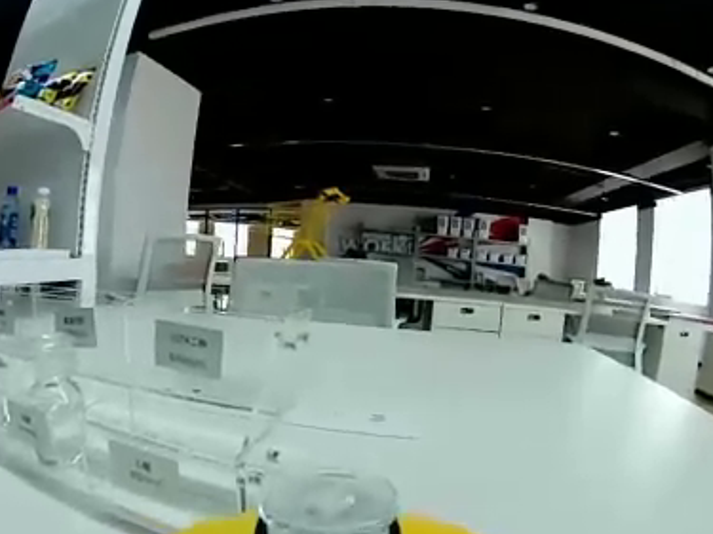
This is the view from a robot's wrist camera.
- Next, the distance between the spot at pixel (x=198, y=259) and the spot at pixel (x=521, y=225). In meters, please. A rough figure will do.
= 4.7
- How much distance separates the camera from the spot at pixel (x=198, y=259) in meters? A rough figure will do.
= 2.0
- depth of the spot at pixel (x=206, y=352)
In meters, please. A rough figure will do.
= 0.2
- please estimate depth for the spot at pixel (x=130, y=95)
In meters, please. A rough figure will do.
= 2.5
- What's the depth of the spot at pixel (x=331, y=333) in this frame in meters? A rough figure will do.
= 0.9
